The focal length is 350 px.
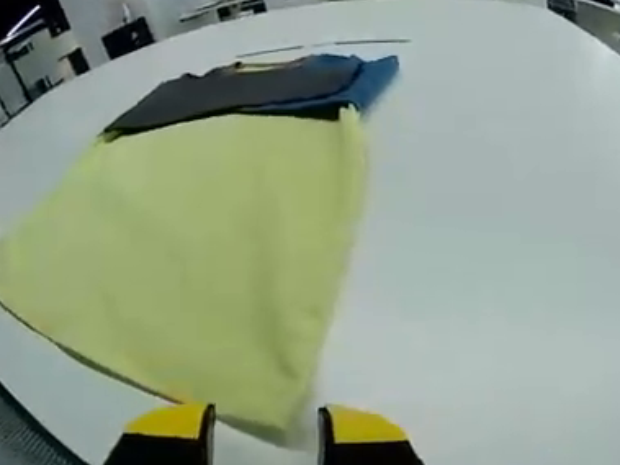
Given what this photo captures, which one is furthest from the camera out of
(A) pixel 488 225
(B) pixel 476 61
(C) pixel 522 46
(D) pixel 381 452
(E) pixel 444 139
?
(C) pixel 522 46

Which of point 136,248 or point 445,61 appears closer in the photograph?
point 136,248

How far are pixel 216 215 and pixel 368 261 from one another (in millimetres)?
101

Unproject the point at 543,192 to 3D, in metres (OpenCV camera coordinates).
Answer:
(0.147, -0.026, 0.179)

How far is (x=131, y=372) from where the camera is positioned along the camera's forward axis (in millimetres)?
139

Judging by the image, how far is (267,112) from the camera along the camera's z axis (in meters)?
0.314

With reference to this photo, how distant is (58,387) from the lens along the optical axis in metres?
0.135

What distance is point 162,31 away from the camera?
2.284m

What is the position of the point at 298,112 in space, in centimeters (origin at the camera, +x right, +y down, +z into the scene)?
(-0.8, -10.9, 30.2)

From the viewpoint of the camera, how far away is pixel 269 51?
1.701 feet

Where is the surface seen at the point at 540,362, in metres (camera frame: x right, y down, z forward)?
(0.097, 0.051, 0.111)

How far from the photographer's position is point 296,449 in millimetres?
107

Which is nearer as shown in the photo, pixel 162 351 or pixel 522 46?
pixel 162 351

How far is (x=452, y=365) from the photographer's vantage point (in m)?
0.121

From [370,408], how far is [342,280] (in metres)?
0.063

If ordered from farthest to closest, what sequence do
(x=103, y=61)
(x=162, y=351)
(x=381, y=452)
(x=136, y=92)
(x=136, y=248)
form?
1. (x=103, y=61)
2. (x=136, y=92)
3. (x=136, y=248)
4. (x=162, y=351)
5. (x=381, y=452)

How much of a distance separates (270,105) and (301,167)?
4.70 inches

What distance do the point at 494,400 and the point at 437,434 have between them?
0.026 meters

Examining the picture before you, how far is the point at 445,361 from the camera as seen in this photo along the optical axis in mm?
123

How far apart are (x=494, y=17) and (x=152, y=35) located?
2644mm

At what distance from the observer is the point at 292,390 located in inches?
4.90

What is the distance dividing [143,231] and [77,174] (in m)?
0.198

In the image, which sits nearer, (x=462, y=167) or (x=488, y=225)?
(x=488, y=225)
